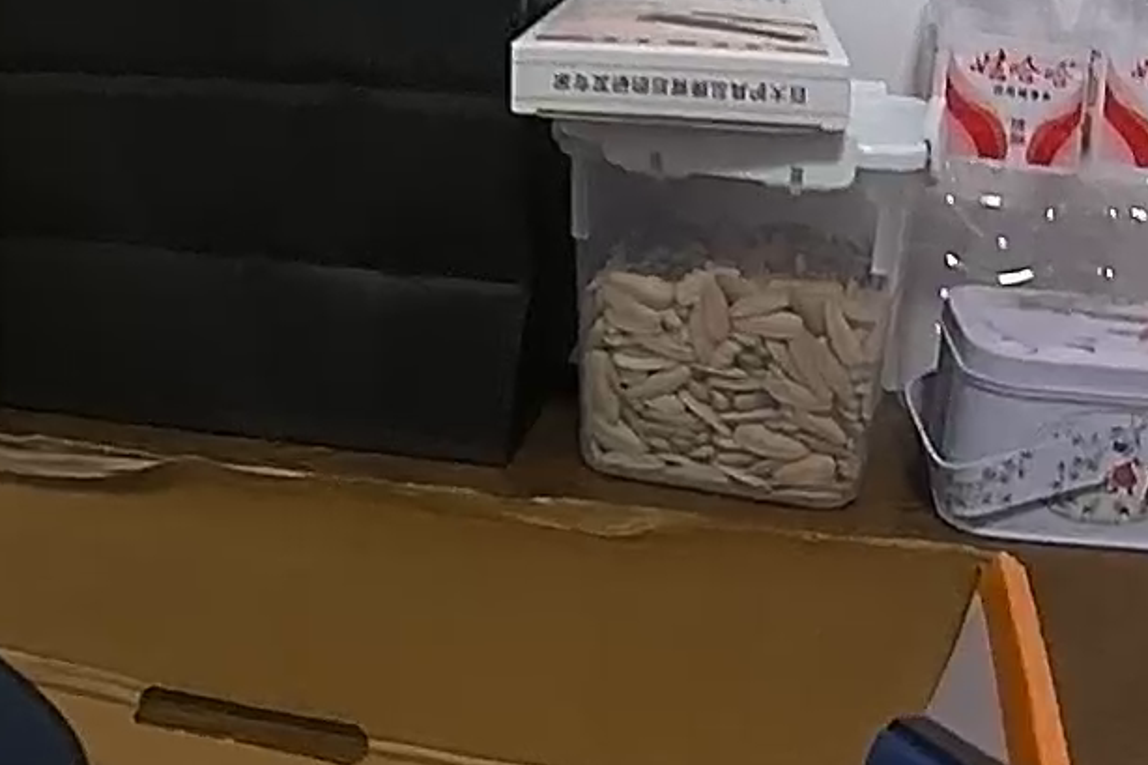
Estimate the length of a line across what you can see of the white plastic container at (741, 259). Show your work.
True size ≈ 10.1 cm
Edge pixels: (581, 315), (896, 291)
Size in the image = sqrt((896 - 581)^2 + (315 - 291)^2) = 316 px
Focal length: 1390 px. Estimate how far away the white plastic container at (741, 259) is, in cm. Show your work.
Distance = focal length * true size / size in the image = 1390 * 10.1 / 316 = 44.4 cm
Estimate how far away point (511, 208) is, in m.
0.44
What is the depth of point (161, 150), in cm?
47.7
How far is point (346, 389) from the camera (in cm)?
48.1
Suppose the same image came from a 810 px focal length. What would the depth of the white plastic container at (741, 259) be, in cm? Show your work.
Distance = focal length * true size / size in the image = 810 * 10.1 / 316 = 25.9 cm
